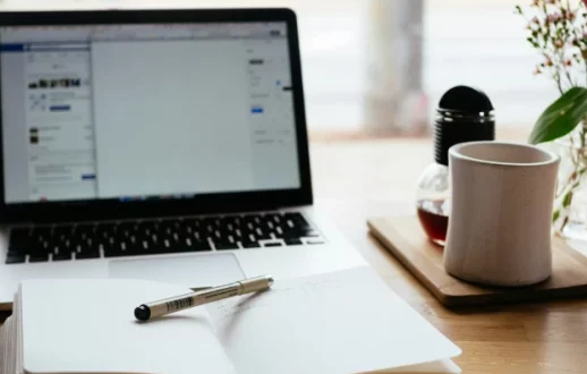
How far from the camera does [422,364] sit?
0.66 meters

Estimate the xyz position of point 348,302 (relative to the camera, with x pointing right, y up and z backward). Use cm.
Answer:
(5, -11, -78)

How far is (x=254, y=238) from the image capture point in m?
1.04

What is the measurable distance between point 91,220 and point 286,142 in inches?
11.0

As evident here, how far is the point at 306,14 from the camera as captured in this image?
5634 millimetres

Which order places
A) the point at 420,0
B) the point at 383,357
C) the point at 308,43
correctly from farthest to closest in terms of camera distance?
the point at 308,43
the point at 420,0
the point at 383,357

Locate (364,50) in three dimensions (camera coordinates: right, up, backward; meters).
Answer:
(0.39, 0.75, -4.56)

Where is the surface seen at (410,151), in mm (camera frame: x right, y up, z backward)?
(601, 183, -4283)

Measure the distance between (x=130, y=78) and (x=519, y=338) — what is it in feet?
2.03

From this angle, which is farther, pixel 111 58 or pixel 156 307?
pixel 111 58

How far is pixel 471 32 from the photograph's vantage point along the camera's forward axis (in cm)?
543

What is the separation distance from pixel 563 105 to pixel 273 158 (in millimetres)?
390

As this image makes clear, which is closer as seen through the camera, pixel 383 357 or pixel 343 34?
pixel 383 357

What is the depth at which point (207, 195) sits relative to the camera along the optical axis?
1132 mm

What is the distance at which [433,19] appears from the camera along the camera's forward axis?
5.47 meters

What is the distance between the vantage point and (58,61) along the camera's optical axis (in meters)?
1.11

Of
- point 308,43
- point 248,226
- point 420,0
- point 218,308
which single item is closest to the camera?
point 218,308

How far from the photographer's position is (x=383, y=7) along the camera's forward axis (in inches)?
173

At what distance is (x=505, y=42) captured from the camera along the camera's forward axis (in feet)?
17.9

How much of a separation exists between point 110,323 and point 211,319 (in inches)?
4.3

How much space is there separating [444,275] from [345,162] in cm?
314

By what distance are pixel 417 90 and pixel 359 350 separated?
4.06 meters

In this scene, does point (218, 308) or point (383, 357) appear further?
point (218, 308)
